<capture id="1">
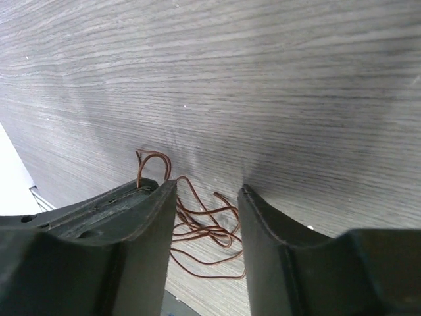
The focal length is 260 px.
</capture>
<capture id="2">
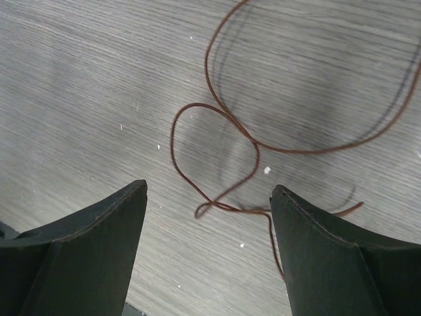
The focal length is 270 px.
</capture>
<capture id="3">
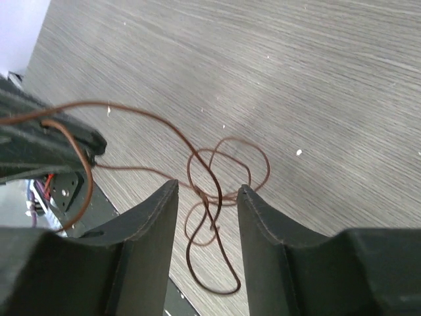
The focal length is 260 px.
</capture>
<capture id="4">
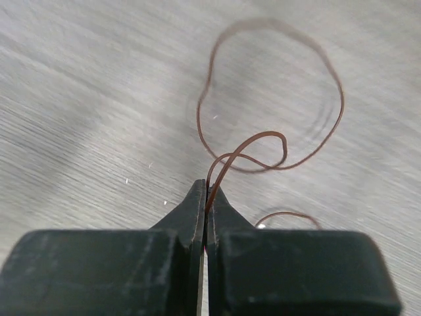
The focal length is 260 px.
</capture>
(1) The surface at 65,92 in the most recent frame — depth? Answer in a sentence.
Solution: The range from the camera to the surface at 65,92 in the most recent frame is 7.5 in.
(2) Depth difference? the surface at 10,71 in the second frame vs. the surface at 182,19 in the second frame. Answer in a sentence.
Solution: The surface at 10,71 in the second frame sits deeper in the scene than the surface at 182,19 in the second frame, by 2.6 in.
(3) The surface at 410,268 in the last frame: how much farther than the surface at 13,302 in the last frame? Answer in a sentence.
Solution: Seen from the camera, the surface at 410,268 in the last frame lies further off than the surface at 13,302 in the last frame by about 7.3 in.
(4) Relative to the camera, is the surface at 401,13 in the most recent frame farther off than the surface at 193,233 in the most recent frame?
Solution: yes
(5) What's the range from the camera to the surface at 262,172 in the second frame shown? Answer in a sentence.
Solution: Relative to the camera, the surface at 262,172 in the second frame shown sits at a depth of 6.8 in.
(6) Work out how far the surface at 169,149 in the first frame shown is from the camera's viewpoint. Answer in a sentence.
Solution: The camera's distance to the surface at 169,149 in the first frame shown comes out to 7.0 in.
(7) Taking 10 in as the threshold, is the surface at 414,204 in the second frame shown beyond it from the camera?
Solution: no
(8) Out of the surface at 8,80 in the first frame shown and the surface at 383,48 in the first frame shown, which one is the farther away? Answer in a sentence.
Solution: Comparing how far the surface at 8,80 in the first frame shown and the surface at 383,48 in the first frame shown are from the camera, the farther is the surface at 8,80 in the first frame shown.
